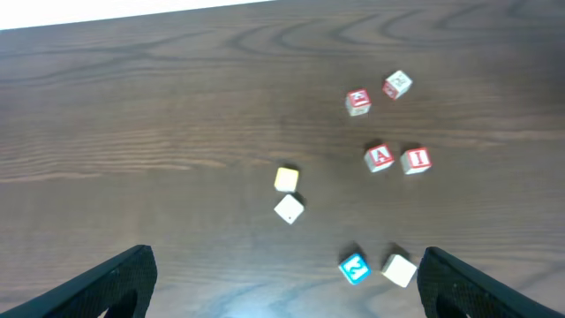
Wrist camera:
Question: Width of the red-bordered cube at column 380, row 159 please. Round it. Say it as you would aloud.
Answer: Four centimetres.

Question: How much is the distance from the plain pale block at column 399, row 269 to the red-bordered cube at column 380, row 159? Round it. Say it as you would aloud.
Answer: Sixteen centimetres.

